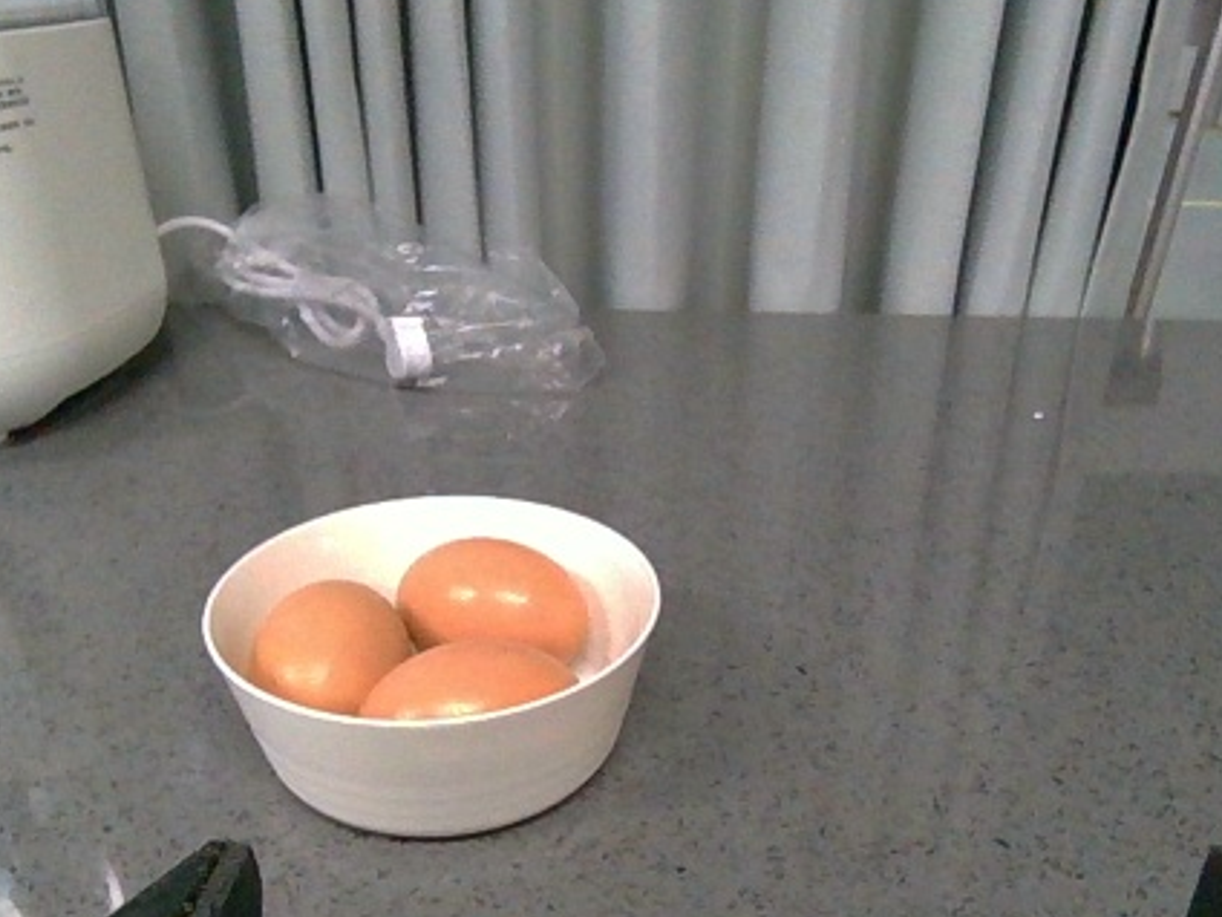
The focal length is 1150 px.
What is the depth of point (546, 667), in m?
0.289
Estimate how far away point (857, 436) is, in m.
0.536
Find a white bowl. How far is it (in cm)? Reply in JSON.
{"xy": [433, 780], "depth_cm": 27.0}
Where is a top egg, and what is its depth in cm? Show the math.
Pixel: (479, 586)
Edge pixels: (400, 586), (586, 605)
Size in the image = sqrt((586 - 400)^2 + (605 - 586)^2) = 187 px
Physical size ≈ 5.5 cm
Depth = focal length * physical size / size in the image = 1150 * 5.5 / 187 = 33.8 cm
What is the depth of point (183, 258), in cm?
69.3
